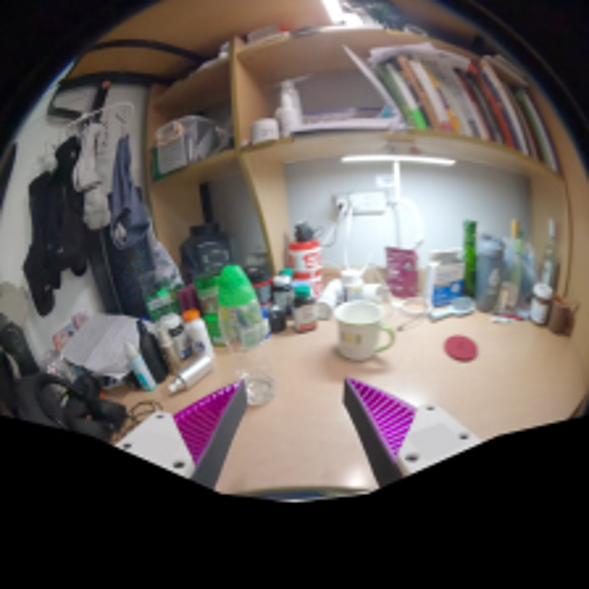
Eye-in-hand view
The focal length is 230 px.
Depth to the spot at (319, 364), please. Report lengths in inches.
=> Depth: 17.5 in.
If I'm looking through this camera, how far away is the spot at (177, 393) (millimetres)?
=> 382 mm or so.
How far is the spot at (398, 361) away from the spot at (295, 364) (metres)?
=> 0.208 m
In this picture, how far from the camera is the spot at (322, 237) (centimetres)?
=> Close to 87.1 cm.
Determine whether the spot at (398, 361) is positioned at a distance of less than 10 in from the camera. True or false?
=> false
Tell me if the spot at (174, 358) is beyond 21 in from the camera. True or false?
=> false
